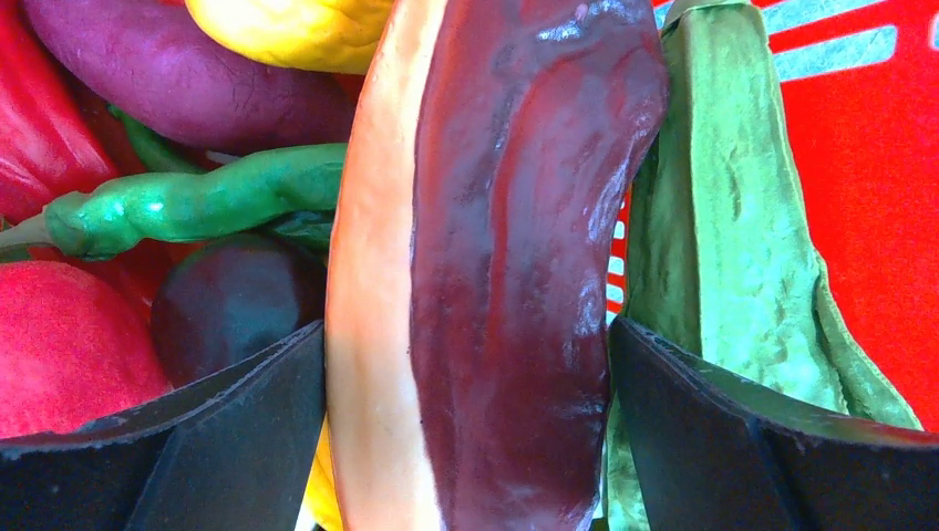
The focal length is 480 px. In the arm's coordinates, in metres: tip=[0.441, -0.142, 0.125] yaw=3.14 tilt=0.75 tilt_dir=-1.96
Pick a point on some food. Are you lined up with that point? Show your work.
Food: at (467, 382)
Going straight down, the gripper lands at: (470, 326)
Error right in the picture ≈ -0.011 m
Error up in the picture ≈ -0.003 m
Picture right, in the arm's axes = (cos(yaw), sin(yaw)) = (cos(3.14), sin(3.14)) = (-1.000, 0.002)
Picture up, in the arm's axes = (-sin(yaw), cos(yaw)) = (-0.002, -1.000)
Move = error right × picture right + error up × picture up = -0.011 × (-1.000, 0.002) + (-0.003) × (-0.002, -1.000) = (0.011, 0.003) m
Goal = tip + move = (0.441, -0.142) + (0.011, 0.003) = (0.452, -0.139) m
Length of the move = √(0.011² + 0.003²) = 0.011 m
Lined up (within 0.02 m)? 0.011 < 0.02, so yes
